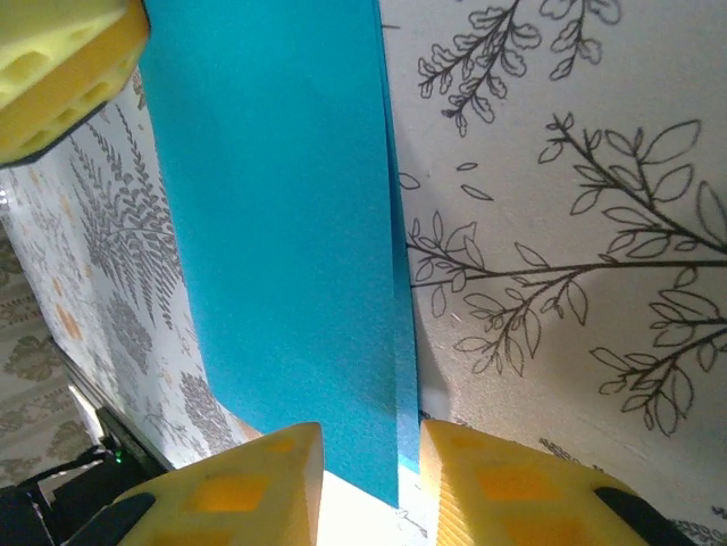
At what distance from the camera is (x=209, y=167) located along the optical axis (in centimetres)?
12.7

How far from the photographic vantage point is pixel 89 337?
1.221 ft

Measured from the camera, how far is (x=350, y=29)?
77 mm

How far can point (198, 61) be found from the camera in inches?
4.42

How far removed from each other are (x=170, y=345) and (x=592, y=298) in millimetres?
203

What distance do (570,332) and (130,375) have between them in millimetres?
324

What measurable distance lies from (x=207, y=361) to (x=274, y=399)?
47mm

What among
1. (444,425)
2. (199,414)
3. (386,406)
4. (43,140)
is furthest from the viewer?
(199,414)

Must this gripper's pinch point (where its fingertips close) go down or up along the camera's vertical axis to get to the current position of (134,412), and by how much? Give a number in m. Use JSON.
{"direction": "down", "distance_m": 0.076}

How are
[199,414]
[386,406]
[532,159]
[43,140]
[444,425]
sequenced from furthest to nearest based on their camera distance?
[199,414]
[43,140]
[386,406]
[444,425]
[532,159]

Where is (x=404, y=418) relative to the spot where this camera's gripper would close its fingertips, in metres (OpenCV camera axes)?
(0.008, -0.001, 0.013)

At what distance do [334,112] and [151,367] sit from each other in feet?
0.757

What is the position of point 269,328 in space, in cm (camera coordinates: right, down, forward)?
(-3.0, 1.7, 13.5)

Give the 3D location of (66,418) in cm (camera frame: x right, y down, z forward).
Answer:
(-43.3, 20.9, 63.2)

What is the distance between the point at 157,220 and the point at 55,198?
6.32 inches

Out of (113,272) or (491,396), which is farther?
(113,272)

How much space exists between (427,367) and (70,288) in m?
0.354

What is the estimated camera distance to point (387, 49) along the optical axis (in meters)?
0.074

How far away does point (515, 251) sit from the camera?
7.1 cm

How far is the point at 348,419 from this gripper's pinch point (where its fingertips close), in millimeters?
31

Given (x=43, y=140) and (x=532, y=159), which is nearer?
(x=532, y=159)

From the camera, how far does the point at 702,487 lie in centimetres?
6.4

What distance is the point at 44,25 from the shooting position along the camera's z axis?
0.089m

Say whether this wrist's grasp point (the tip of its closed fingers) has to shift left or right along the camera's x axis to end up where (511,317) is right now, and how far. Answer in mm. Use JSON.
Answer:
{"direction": "right", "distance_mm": 24}

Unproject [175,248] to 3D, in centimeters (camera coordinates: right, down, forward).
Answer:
(-7.3, -0.9, 16.8)

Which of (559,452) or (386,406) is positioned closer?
(559,452)

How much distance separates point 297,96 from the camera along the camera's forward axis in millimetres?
92
